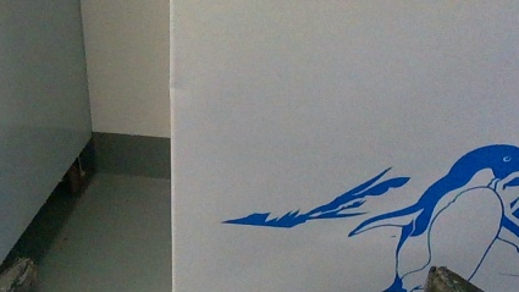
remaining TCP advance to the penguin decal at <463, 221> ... 17.0 cm
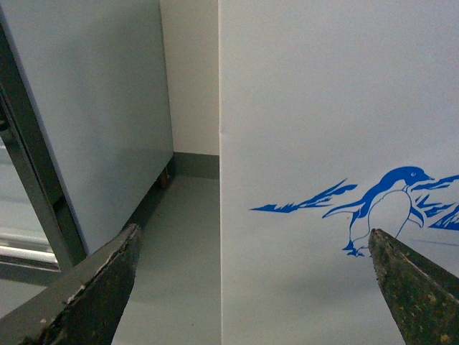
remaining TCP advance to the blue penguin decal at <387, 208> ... 16.2 cm
